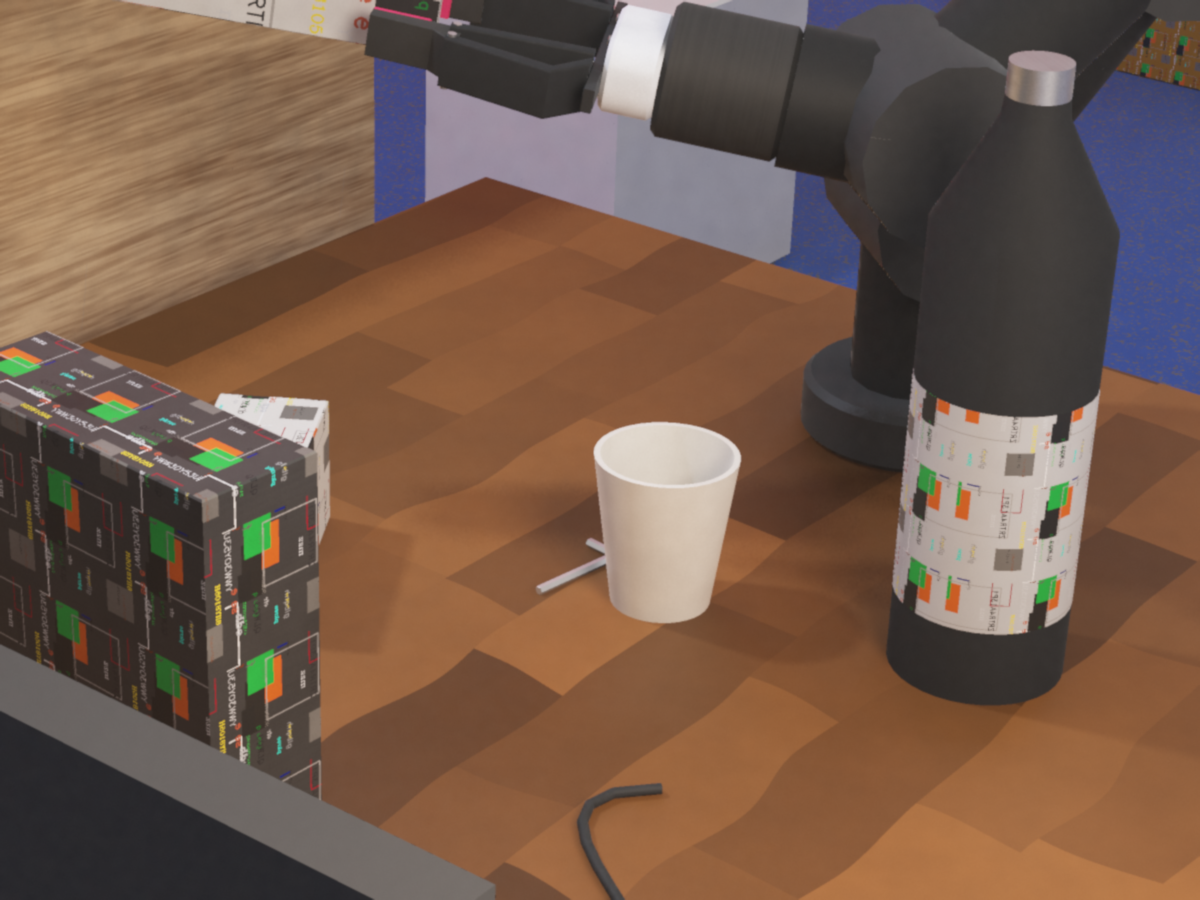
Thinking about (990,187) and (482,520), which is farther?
(482,520)

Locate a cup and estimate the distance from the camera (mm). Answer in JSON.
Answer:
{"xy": [664, 521], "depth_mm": 1309}

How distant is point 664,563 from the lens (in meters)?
1.32

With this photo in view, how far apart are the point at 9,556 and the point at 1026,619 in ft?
1.58

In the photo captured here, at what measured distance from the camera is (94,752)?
0.59 meters

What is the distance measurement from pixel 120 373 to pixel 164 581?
0.11 metres

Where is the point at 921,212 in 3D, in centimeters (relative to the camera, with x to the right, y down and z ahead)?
(16.2, -12.0, 133.3)

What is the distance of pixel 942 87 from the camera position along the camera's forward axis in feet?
4.28

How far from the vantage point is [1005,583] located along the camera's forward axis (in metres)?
1.25

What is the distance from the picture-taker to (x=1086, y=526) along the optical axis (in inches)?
57.33

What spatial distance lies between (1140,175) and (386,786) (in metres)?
2.73

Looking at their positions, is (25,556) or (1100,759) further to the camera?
(1100,759)

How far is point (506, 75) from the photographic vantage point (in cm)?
131.7

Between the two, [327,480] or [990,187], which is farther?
[327,480]

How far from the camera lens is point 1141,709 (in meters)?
1.29

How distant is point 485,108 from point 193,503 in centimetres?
216.4

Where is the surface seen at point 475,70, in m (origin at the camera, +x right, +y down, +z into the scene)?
(-0.062, -0.189, 1.322)

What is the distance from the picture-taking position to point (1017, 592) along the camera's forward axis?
1257 millimetres
